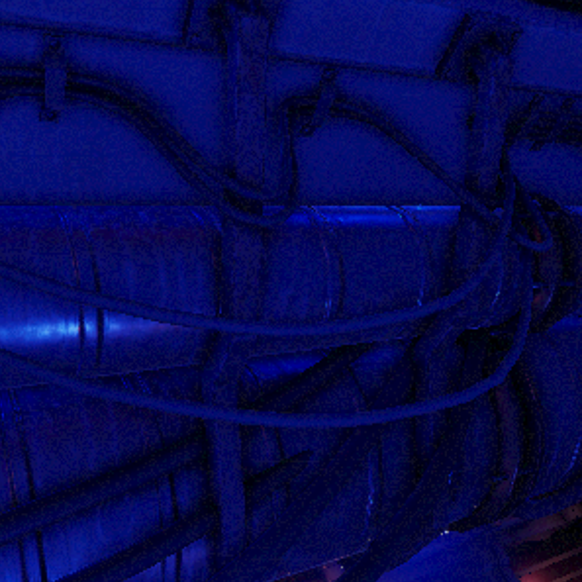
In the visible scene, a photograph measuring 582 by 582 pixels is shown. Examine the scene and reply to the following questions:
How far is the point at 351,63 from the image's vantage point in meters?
3.48

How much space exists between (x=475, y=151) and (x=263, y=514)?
2.42 meters

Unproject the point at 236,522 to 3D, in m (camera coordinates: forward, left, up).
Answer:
(3.33, 0.31, -1.29)

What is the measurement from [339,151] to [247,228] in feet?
4.21

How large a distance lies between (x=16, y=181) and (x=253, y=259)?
1299 mm

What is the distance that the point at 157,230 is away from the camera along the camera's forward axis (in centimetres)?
308

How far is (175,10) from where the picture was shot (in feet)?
9.41

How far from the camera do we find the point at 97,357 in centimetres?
294

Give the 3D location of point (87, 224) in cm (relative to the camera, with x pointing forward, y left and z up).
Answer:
(295, 95, 29)

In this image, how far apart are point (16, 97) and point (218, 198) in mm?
1060

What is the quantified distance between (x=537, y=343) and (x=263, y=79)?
351cm

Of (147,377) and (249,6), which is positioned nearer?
(249,6)

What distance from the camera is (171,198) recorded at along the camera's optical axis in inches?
147

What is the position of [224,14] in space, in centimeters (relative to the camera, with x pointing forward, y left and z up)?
(286, 29, 117)

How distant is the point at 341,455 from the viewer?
3.43m

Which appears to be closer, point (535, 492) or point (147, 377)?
point (147, 377)

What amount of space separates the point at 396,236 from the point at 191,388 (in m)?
1.53

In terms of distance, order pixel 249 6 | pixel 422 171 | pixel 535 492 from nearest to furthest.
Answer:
pixel 249 6 → pixel 422 171 → pixel 535 492

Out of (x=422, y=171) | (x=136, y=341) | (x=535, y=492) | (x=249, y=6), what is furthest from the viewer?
(x=535, y=492)

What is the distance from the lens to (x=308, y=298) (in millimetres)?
3410

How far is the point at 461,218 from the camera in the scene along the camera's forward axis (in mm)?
3763

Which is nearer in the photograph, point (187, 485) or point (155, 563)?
point (155, 563)

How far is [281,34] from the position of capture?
3161mm
